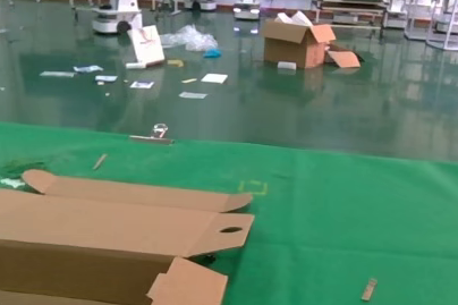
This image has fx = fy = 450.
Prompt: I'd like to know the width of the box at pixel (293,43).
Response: For the box at pixel (293,43), the width is 0.34 m.

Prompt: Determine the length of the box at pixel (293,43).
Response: Judging from the image, the box at pixel (293,43) is about 0.58 m long.

